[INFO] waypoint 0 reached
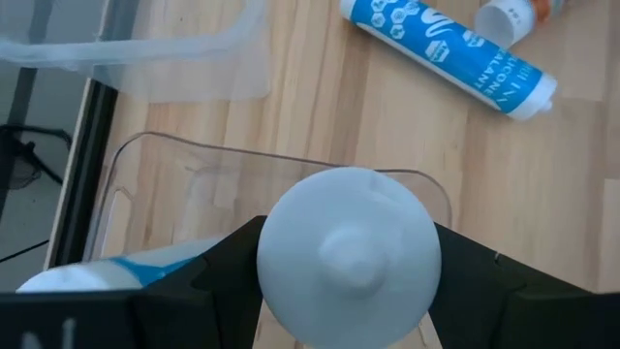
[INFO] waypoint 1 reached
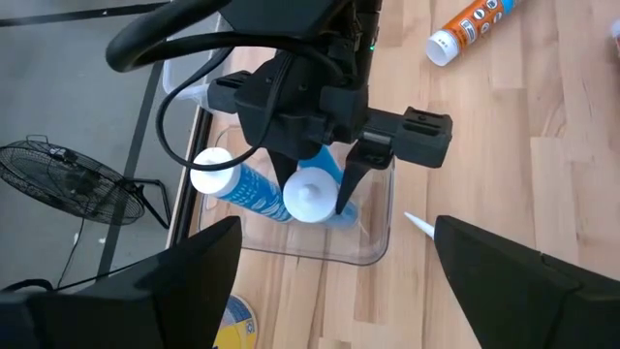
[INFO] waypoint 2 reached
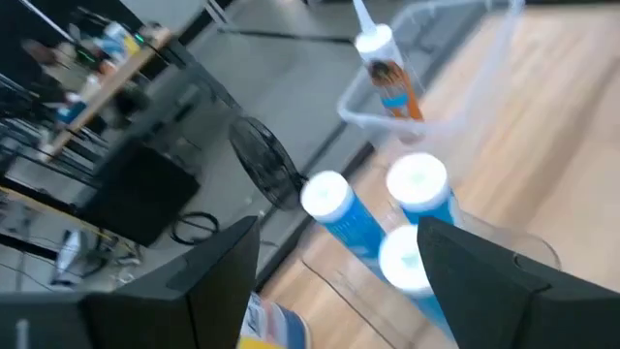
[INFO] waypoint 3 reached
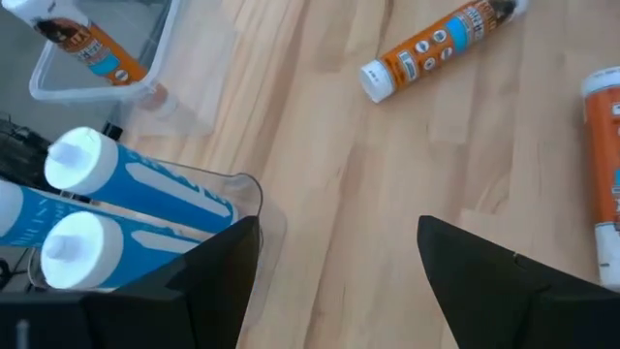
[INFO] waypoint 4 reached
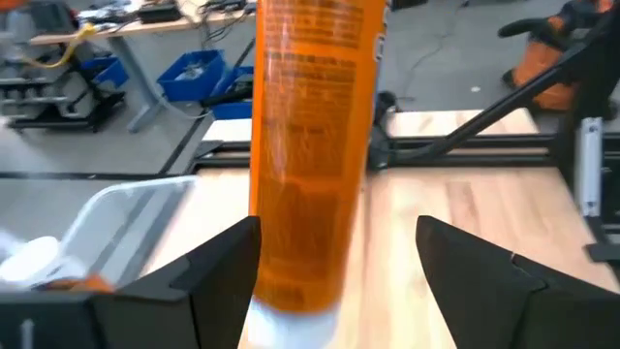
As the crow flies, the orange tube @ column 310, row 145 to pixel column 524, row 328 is 79 mm.
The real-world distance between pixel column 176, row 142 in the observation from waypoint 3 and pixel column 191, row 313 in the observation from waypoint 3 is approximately 474 mm.
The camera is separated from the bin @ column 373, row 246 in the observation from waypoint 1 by 460 mm.
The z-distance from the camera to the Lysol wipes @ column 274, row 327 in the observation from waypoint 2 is 385 mm.
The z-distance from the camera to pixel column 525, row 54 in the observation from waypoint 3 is 398 mm.
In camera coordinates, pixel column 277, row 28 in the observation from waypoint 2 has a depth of 3518 mm.
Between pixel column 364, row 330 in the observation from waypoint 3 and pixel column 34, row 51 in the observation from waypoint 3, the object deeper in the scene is pixel column 34, row 51 in the observation from waypoint 3.
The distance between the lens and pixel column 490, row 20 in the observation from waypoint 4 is 3063 mm.
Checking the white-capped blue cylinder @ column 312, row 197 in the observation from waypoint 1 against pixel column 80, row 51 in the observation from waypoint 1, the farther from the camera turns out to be pixel column 80, row 51 in the observation from waypoint 1.
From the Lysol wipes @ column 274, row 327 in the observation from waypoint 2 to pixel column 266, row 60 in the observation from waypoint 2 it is 3143 mm.
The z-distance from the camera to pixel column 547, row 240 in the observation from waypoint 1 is 408 mm.
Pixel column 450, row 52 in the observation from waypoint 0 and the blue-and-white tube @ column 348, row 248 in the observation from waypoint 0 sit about 284 mm from each other.
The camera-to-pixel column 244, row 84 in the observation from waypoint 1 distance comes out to 230 mm.
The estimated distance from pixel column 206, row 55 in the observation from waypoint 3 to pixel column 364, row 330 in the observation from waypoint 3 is 436 mm.
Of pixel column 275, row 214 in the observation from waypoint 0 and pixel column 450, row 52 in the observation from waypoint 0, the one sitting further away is pixel column 450, row 52 in the observation from waypoint 0.
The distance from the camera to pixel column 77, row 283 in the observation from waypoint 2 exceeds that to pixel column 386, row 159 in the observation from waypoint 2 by 1933 mm.
